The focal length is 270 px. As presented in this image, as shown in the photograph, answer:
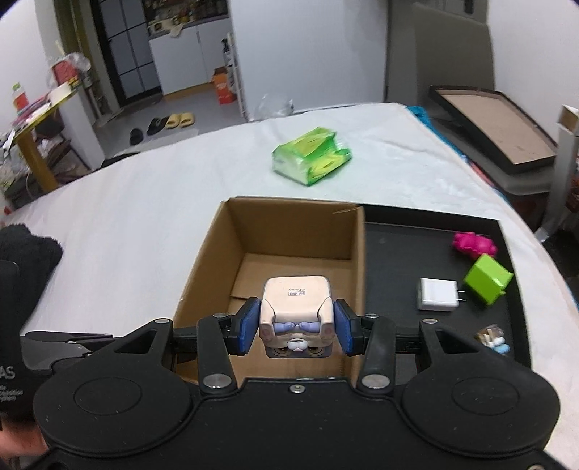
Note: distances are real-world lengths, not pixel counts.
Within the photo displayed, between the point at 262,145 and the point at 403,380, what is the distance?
50.9 cm

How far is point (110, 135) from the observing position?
1.888 metres

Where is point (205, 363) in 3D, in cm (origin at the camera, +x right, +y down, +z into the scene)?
(-2.4, 3.3, 6.3)

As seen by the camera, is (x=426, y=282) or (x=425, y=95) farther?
(x=425, y=95)

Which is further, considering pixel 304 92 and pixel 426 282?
pixel 304 92

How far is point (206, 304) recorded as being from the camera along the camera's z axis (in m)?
0.245

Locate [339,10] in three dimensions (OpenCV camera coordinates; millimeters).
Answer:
(229, -1236, 1061)

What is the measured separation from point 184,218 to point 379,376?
0.425 meters

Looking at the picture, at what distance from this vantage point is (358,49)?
1.264 metres

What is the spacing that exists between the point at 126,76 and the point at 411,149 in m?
3.187

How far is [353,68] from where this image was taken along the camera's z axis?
1.358 metres

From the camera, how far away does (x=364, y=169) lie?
18.65 inches

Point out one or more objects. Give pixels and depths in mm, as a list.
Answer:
- cube toy (295,315): 120 mm
- cardboard box (290,250): 330 mm
- black tray (405,253): 335 mm

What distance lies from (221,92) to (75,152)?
117.2 centimetres

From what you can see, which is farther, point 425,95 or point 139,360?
point 425,95

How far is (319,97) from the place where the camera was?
1.458 meters

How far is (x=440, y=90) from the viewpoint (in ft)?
1.955

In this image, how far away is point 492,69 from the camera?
643mm
